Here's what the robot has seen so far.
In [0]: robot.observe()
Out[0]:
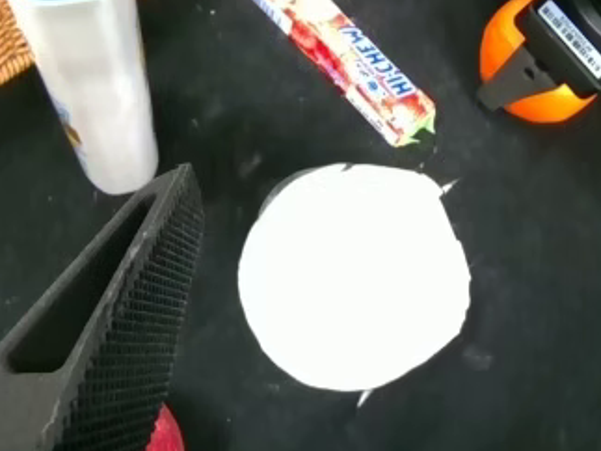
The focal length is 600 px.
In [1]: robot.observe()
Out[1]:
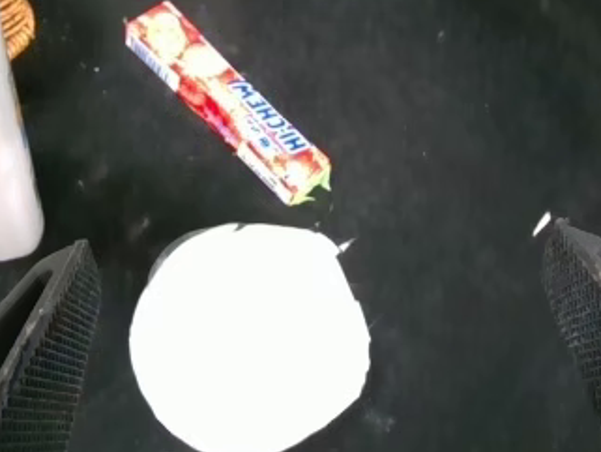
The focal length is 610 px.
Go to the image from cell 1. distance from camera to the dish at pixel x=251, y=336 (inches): 10.3
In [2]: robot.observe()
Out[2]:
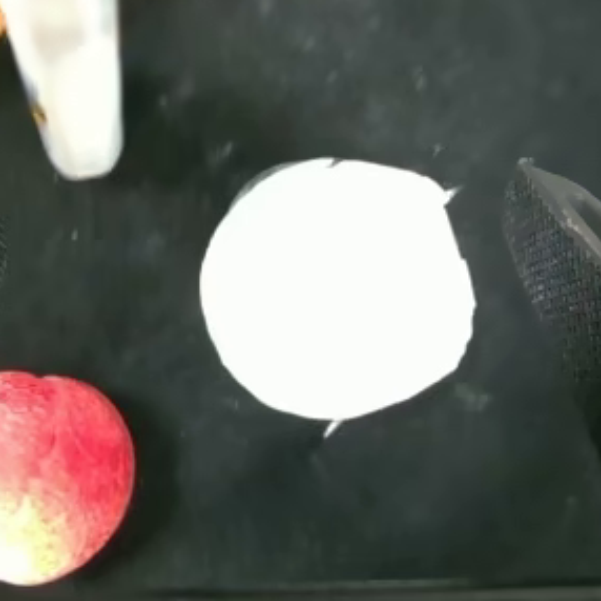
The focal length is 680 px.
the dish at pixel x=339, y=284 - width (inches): 4.1
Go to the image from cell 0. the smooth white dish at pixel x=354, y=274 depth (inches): 10.6
